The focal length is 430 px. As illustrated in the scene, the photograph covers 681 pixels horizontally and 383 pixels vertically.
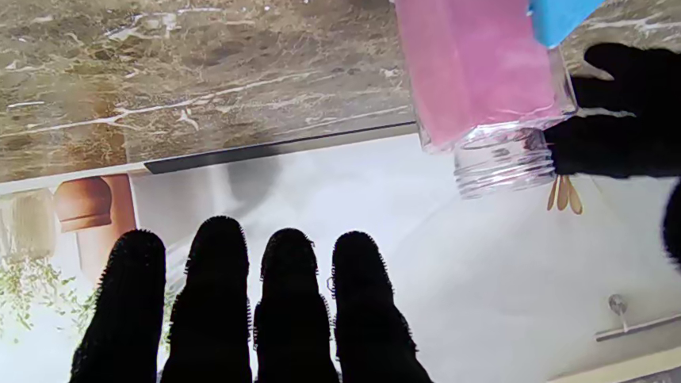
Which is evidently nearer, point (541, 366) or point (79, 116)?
point (79, 116)

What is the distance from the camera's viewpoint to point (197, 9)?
0.238 metres

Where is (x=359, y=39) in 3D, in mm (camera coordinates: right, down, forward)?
(13, -112, 323)

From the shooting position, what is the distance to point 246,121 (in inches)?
18.01

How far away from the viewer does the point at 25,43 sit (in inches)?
9.00

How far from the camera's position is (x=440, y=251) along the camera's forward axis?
713 mm

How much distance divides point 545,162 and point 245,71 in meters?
0.221

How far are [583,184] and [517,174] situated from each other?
2.174 ft

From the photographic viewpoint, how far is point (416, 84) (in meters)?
0.243

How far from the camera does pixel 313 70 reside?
361 mm

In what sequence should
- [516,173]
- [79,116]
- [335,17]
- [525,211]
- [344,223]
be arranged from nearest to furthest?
[516,173] < [335,17] < [79,116] < [344,223] < [525,211]

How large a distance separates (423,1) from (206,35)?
0.132 meters

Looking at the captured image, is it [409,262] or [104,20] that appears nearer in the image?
[104,20]

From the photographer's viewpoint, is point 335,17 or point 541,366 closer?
point 335,17

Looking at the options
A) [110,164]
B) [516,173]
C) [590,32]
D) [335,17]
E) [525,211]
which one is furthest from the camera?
[525,211]

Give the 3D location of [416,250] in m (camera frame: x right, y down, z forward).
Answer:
(0.120, 0.095, 0.705)

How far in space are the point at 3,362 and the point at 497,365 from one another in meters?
0.721

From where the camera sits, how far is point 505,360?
702 mm

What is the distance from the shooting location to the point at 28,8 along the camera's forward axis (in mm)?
202

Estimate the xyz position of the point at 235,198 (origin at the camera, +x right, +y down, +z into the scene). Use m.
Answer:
(-0.161, 0.011, 0.652)

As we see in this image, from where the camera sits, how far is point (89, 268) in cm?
58.5

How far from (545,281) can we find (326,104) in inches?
20.03

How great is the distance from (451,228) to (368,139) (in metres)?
0.200
